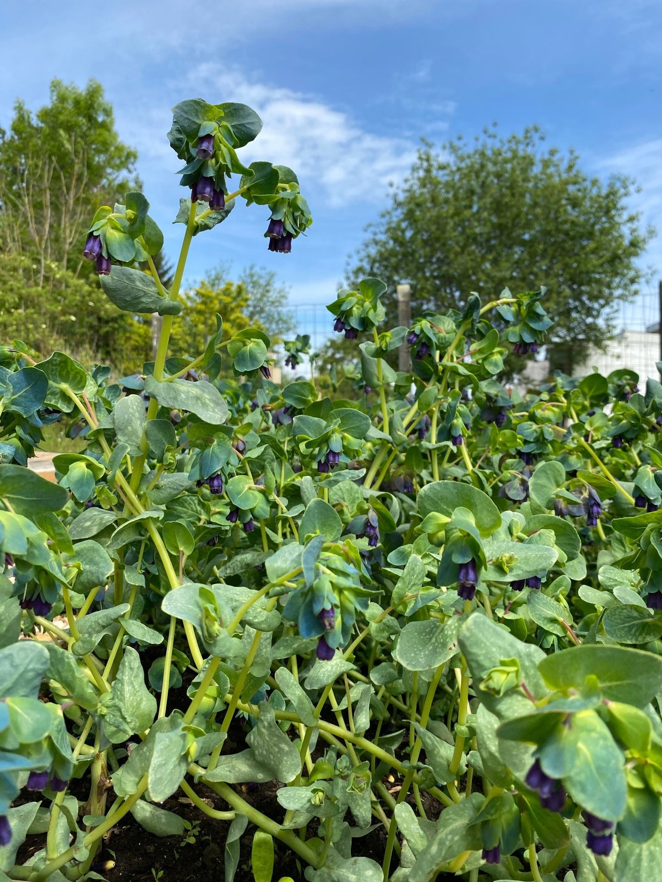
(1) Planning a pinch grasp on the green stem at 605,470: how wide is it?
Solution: 0.7cm
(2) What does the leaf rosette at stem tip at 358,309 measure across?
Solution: 6.1cm
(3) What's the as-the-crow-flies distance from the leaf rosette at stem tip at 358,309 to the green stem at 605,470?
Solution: 28.8cm
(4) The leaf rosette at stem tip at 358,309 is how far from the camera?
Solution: 71.8cm
